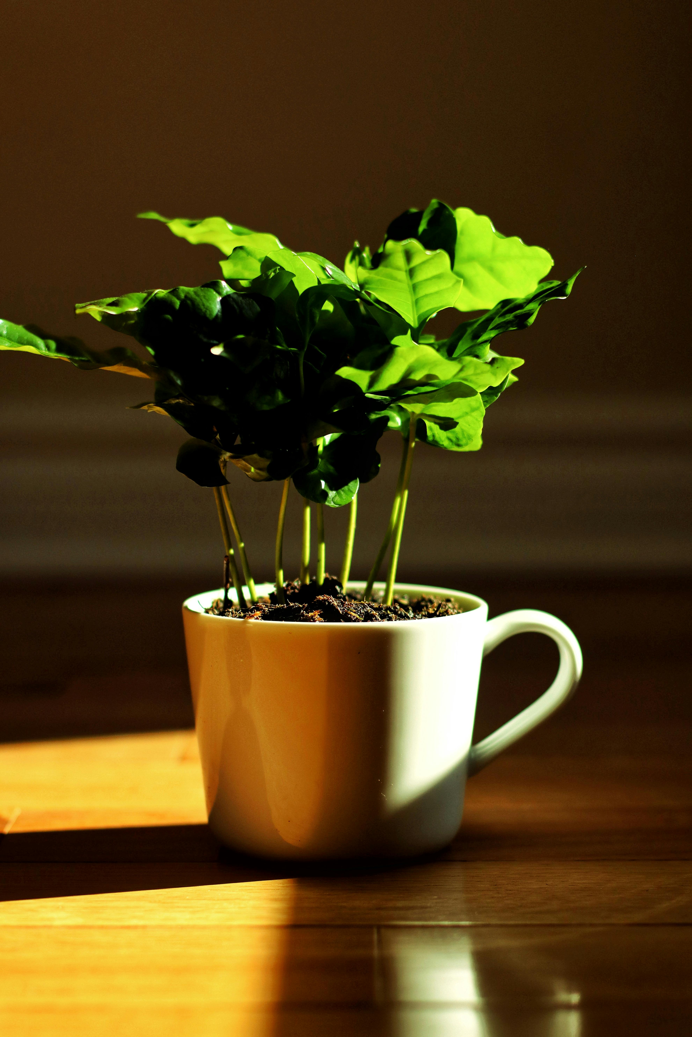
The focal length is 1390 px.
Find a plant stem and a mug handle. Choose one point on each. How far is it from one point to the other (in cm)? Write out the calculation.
Plant stem: pixel (400, 509), depth ≈ 40.3 cm
Mug handle: pixel (547, 698), depth ≈ 40.2 cm
Difference across the image ≈ 6.9 cm
Depth difference = 40.3 - 40.2 = 0.1 cm
Total distance = sqrt(difference across the image^2 + depth difference^2) = sqrt(6.9^2 + 0.1^2) = 6.9 cm
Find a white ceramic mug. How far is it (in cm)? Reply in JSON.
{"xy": [351, 723], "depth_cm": 36.1}
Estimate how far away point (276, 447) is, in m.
0.352
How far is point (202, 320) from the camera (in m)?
0.342
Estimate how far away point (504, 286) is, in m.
0.377
